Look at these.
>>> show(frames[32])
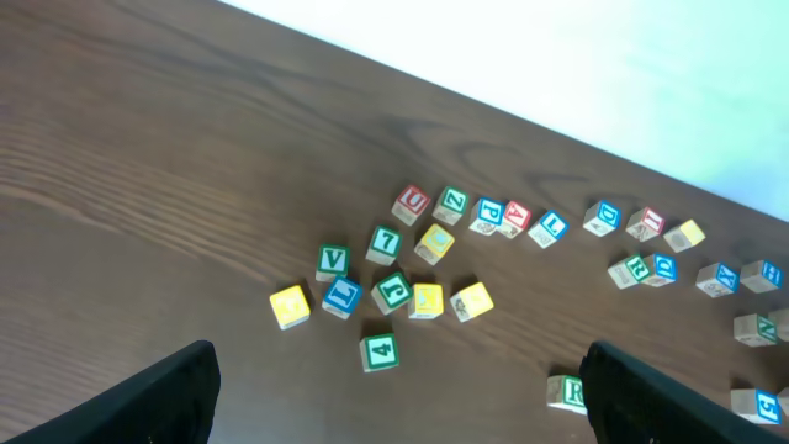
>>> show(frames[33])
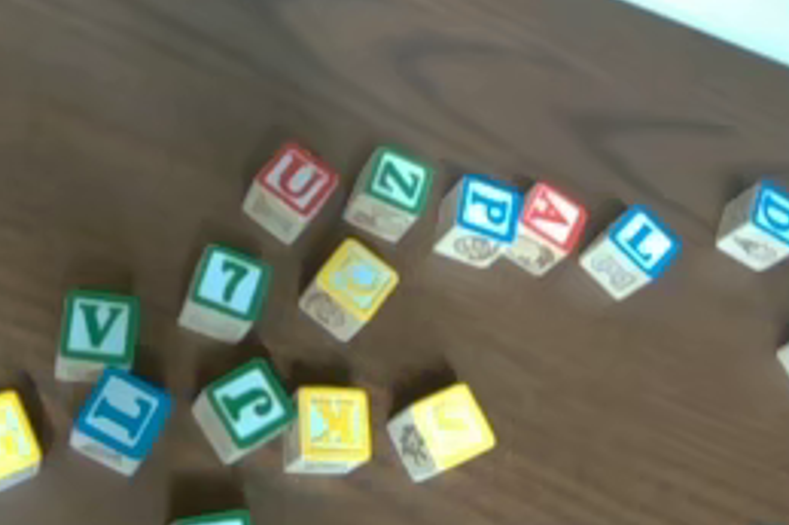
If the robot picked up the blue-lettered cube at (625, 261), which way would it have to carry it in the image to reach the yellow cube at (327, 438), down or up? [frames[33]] Down
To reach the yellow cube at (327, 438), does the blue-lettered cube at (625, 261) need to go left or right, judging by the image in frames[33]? Left
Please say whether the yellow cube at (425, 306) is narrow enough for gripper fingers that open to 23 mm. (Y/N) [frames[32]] N
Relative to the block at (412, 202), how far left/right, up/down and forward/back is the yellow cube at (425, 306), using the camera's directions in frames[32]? 12 mm right, 108 mm down and 46 mm back
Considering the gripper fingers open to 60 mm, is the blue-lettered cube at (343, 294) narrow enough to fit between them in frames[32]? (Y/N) Y
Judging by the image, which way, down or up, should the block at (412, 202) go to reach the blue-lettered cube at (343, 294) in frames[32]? Down
